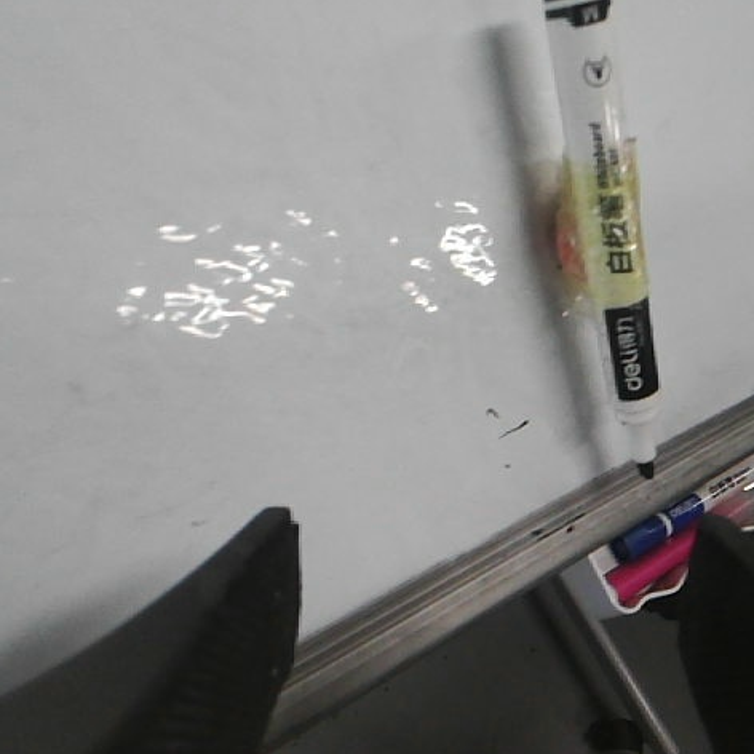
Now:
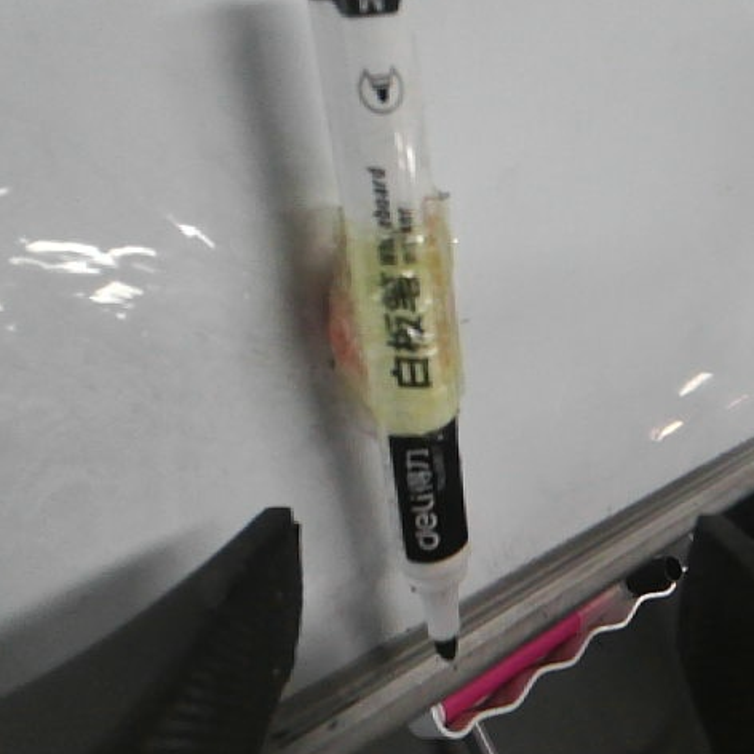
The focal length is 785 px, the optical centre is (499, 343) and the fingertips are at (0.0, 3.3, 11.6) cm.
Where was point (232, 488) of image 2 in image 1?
[501, 355]
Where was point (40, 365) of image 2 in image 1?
[398, 272]
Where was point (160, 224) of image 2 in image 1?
[454, 181]
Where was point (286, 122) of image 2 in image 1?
[521, 105]
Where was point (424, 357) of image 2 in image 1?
[628, 250]
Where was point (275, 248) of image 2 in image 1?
[519, 191]
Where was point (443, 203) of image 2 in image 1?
[633, 145]
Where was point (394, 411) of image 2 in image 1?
[608, 291]
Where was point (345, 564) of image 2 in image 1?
[569, 417]
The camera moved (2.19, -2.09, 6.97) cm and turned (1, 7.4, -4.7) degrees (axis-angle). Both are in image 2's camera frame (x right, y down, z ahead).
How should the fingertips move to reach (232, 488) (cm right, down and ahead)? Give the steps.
Same point in image 1: (501, 355)
Lens distortion: small
Corrected for the turn = (501, 355) rotated by (-1, -7.4, 4.7) degrees = (398, 365)
Parallax in x = 398 - 232 = 166 px
Pixels from centre = 398 - 499 = -101 px
Depth = (focal length * move right - pixels from centre * move ahead) / parallax = (785 * 2.19 - (-101) * 6.97) / 166 = (1719.15 - (-703.97)) / 166 = 2423.12 / 166 = 14.6 cm
Right of the camera = (x - centre x) * depth / focal length = (232 - 499) * 14.6 / 785 = -5.0 cm
Down from the camera = (y - centre y) * depth / focal length = (488 - 343) * 14.6 / 785 = 2.7 cm
Offset = (right, down, depth) - fingertips = (-5.0, 2.7, 14.6) - (0.0, 3.3, 11.6) = (-5.0, -0.6, 3.0) cm
Between the fingers? no
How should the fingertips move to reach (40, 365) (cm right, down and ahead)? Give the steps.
Same point in image 1: (398, 272)
Lens distortion: small
Corrected for the turn = (398, 272) rotated by (-1, -7.4, 4.7) degrees = (299, 272)
Parallax in x = 299 - 40 = 259 px
Pixels from centre = 299 - 499 = -200 px
Depth = (focal length * move right - pixels from centre * move ahead) / parallax = (785 * 2.19 - (-200) * 6.97) / 259 = (1719.15 - (-1394)) / 259 = 3113.15 / 259 = 12.0 cm
Right of the camera = (x - centre x) * depth / focal length = (40 - 499) * 12.0 / 785 = -7.0 cm
Down from the camera = (y - centre y) * depth / focal length = (365 - 343) * 12.0 / 785 = 0.3 cm
Offset = (right, down, depth) - fingertips = (-7.0, 0.3, 12.0) - (0.0, 3.3, 11.6) = (-7.0, -3.0, 0.4) cm
Between the fingers? no
